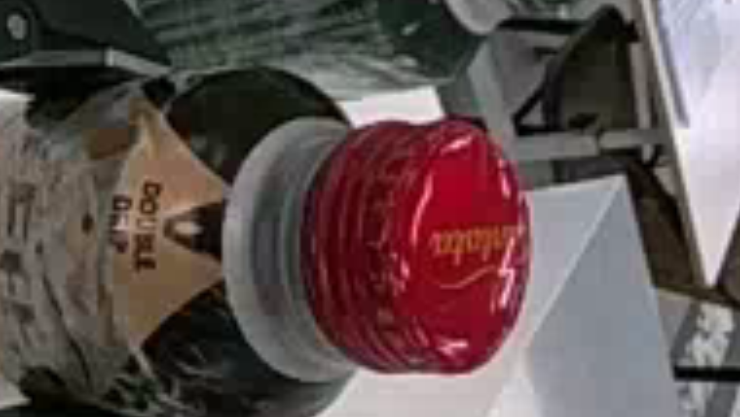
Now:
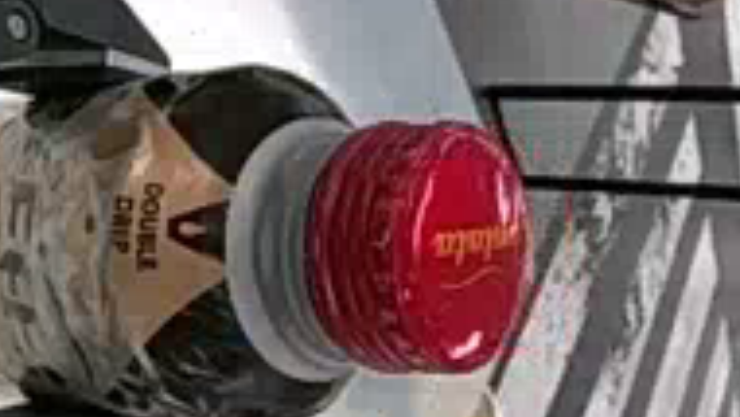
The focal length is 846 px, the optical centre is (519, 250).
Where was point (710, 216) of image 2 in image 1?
out of view
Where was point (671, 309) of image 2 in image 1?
out of view
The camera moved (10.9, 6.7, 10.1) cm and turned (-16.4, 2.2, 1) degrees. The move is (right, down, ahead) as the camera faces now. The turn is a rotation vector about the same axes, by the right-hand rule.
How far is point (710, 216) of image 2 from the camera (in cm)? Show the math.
Match in image 1: out of view, so can't triangulate
Depth by eye ≈ 484.6 cm
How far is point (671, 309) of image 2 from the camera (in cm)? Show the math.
Match in image 1: out of view, so can't triangulate
Depth by eye ≈ 430.7 cm
